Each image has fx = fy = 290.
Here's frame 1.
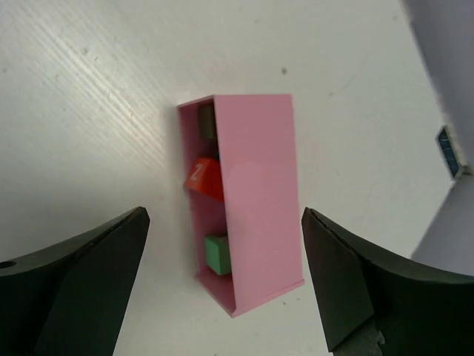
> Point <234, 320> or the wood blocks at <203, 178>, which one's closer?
The wood blocks at <203, 178>.
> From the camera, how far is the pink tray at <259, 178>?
21.6 centimeters.
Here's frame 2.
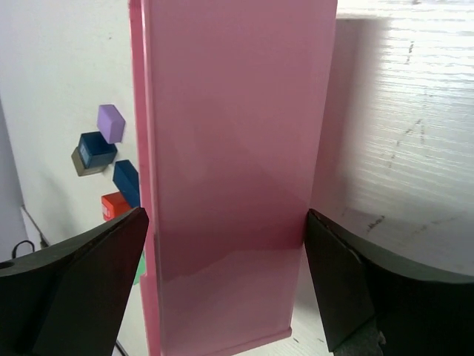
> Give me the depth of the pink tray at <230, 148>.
11.6 centimeters.
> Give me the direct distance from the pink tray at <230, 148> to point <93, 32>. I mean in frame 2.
28.3 centimeters.
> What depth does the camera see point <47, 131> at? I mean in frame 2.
51.5 centimeters.
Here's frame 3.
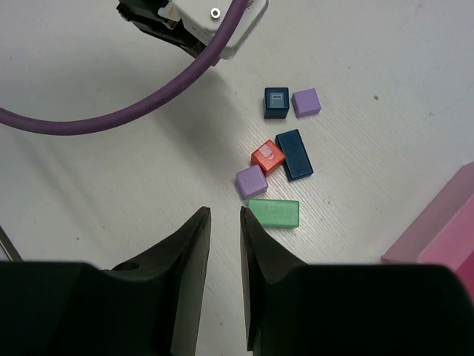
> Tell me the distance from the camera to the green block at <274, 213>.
32.8 centimeters.
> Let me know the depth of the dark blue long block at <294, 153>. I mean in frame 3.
35.6 centimeters.
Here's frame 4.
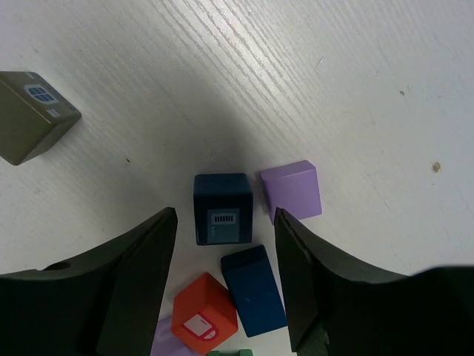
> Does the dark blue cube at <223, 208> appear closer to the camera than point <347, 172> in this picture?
Yes.
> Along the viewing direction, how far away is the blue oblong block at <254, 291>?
18.2 centimeters.
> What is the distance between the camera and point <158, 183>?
16.6 centimeters.
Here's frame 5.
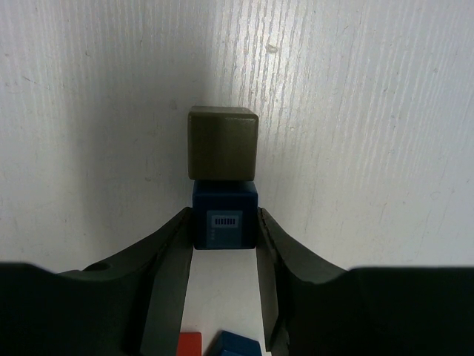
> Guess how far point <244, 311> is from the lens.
18.9 centimeters.
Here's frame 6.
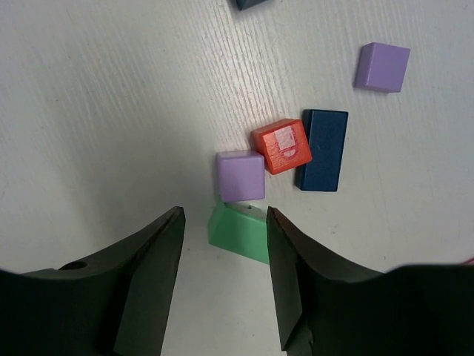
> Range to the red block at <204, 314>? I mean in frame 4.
16.6 centimeters.
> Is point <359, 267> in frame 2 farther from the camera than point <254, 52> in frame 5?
No.
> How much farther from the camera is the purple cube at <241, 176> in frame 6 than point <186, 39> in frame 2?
9.3 centimeters.
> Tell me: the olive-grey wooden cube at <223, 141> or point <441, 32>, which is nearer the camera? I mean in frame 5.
The olive-grey wooden cube at <223, 141>.
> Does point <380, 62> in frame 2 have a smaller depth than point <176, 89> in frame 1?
Yes.
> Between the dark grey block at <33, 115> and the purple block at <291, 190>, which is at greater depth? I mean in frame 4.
The purple block.
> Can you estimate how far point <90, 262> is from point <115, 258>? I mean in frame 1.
1.9 centimeters.
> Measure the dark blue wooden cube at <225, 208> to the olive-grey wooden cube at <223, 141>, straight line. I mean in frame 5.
3.1 centimeters.
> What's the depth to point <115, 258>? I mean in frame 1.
11.0 centimeters.
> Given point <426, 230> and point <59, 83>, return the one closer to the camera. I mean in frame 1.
Point <59, 83>.
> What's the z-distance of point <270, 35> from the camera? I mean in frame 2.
10.7 centimeters.
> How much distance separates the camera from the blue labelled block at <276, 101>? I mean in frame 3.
35.5 centimeters.
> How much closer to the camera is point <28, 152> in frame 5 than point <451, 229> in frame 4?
5.5 centimeters.
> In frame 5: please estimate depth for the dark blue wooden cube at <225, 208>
13.2 centimeters.
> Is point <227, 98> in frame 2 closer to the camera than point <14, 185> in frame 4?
Yes.
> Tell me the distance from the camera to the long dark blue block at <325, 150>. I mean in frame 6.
21.0 centimeters.
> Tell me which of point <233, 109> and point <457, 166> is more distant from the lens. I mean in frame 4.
Point <457, 166>.
